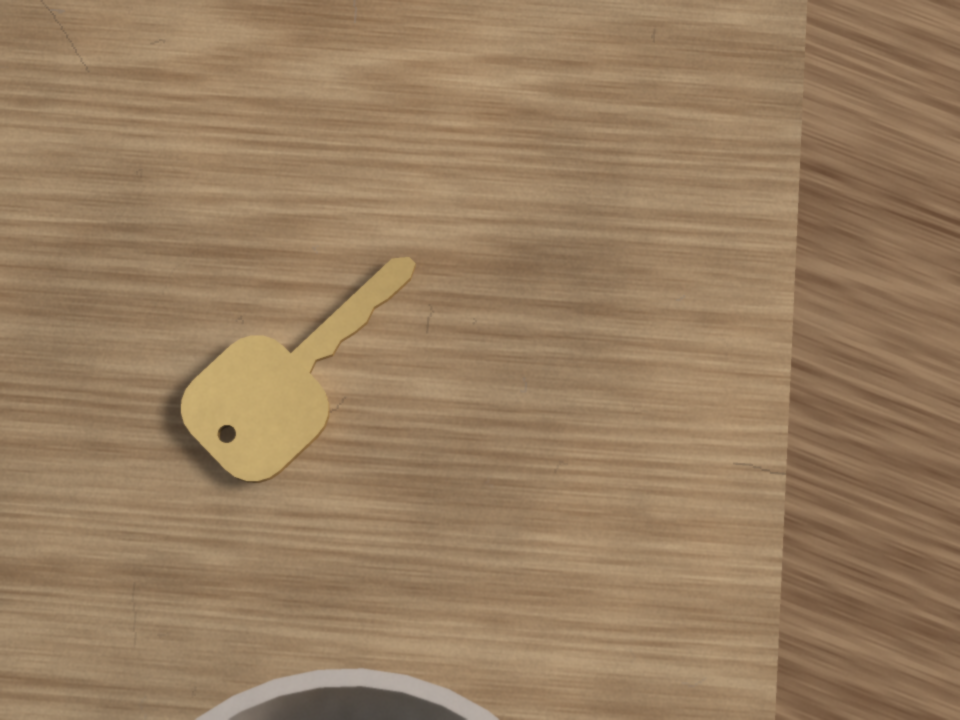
What's the camera's distance to the key near (277, 387)? Reply in plain English. -> Depth: 40.3 centimeters.
Is it the case that the spot at pixel (420, 702) lies farther from the camera than the spot at pixel (483, 51)? -> No.
Give me the depth of the spot at pixel (793, 709). Reply in plain English. -> I'd say 39.6 centimeters.
How far does the spot at pixel (430, 9) lie from the point of view of this shot? Reply in plain English. -> It's roughly 42.3 centimeters from the lens.
What depth would a depth sensor at the camera report for the spot at pixel (703, 461)? Reply in plain English. -> The depth is 40.5 centimeters.
